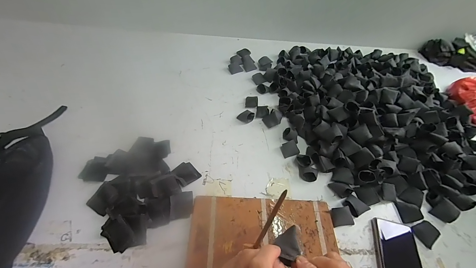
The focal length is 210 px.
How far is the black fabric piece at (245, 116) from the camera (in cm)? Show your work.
Opposite edges: (239, 113), (252, 120)
Physical span ≈ 4.0 cm
Span in the image = √((252 − 239)² + (120 − 113)²) = 15 px
Depth = focal length × physical span / span in the image = 210 × 4.0 / 15 = 56.0 cm
